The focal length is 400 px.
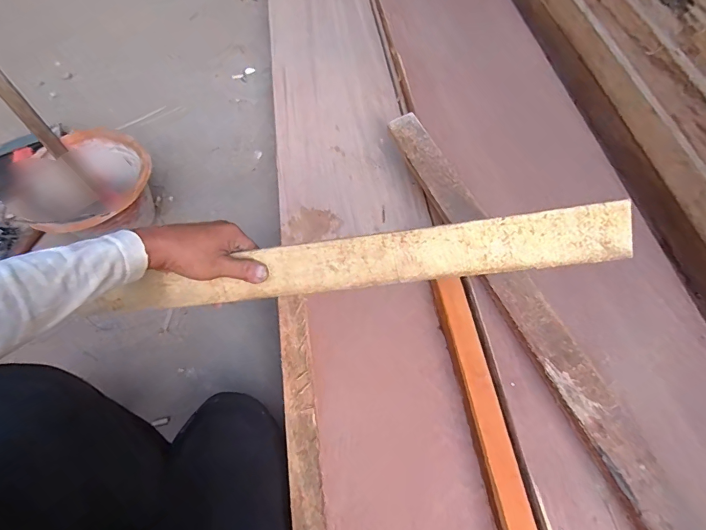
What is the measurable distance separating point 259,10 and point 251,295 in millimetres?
1186

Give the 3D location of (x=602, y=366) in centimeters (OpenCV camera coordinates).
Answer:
(35.7, 14.5, 57.4)

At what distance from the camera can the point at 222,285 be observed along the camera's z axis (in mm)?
473

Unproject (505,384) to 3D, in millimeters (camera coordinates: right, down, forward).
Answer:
(220, 174, 581)

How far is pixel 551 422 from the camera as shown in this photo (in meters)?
0.534

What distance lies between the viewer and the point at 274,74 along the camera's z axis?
1.081 metres

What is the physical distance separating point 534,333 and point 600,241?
22.0cm

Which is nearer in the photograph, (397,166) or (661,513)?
(661,513)

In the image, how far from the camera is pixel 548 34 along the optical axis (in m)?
0.939

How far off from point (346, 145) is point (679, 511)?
0.796 m

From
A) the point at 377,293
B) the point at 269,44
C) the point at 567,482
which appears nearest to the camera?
the point at 567,482

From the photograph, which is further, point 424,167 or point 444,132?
point 444,132

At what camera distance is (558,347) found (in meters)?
0.547

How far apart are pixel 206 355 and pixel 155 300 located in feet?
1.009

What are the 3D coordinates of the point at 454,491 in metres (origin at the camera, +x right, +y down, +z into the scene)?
(0.139, 0.312, 0.552)

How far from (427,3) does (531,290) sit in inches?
34.66

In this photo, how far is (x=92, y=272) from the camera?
1.258 feet

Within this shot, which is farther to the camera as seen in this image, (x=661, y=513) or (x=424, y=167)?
(x=424, y=167)

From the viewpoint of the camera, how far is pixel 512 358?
583mm

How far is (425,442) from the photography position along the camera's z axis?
1.936 ft

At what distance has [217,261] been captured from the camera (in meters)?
0.448

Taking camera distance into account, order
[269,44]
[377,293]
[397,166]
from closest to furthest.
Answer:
[377,293], [397,166], [269,44]

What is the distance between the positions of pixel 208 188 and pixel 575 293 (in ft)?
2.647
